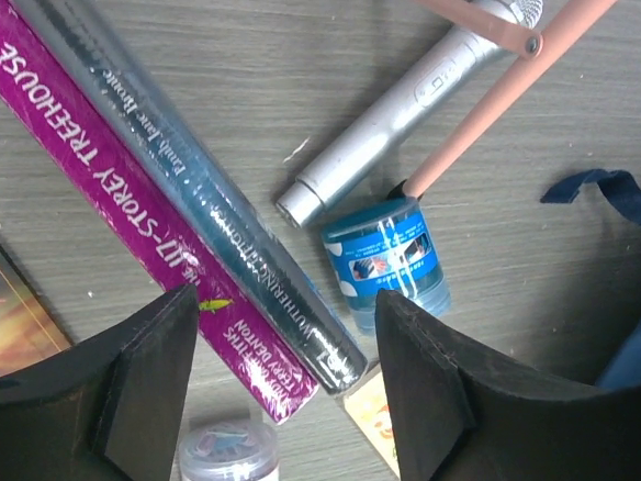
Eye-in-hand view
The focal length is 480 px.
Is it the case that pixel 424,257 is closer to the camera than pixel 348,345? Reply YES or NO.
Answer: NO
Is it the case that the dark book at pixel 201,192 is closer to the camera than pixel 29,267? Reply YES or NO.
Answer: YES
Is it the case that pixel 386,337 is closer to the camera than the purple book at pixel 102,160? Reply YES or NO.
Answer: YES
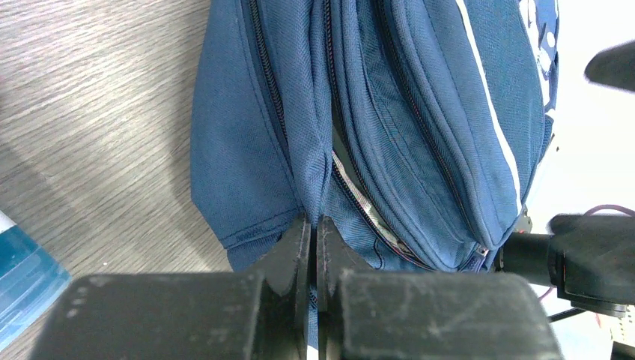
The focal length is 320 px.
Is it the case that pixel 618,313 is closer to the camera than pixel 212,44? Reply YES or NO.
Answer: NO
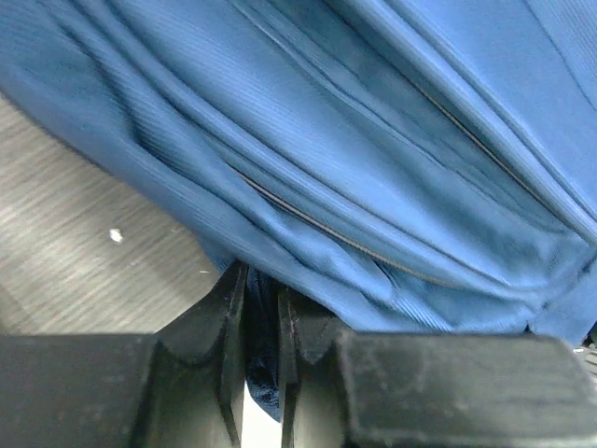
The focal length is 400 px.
Is it the case that pixel 107,94 is closer to the camera than pixel 140,203? Reply YES or NO.
Answer: YES
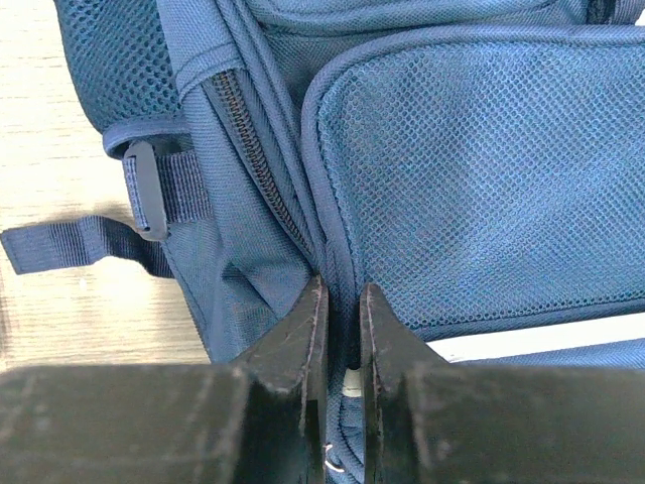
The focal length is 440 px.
Is it the case that pixel 504,29 is closer to the camera than pixel 8,190? Reply YES or NO.
Answer: YES
